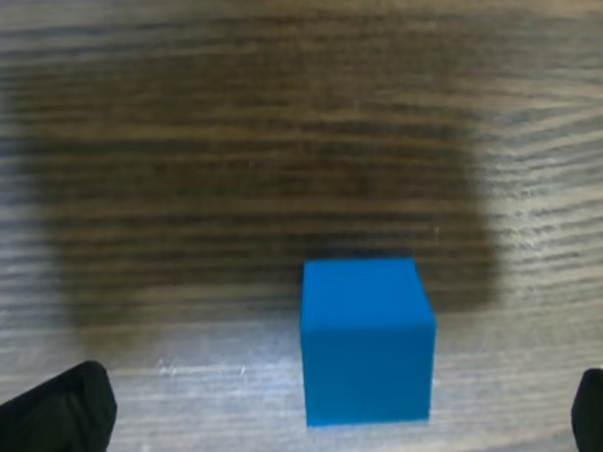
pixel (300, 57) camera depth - 9.7 centimeters
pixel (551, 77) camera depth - 9.7 centimeters
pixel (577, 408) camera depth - 9.2 centimeters
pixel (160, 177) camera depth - 10.7 centimeters
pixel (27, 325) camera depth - 12.1 centimeters
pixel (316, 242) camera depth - 11.1 centimeters
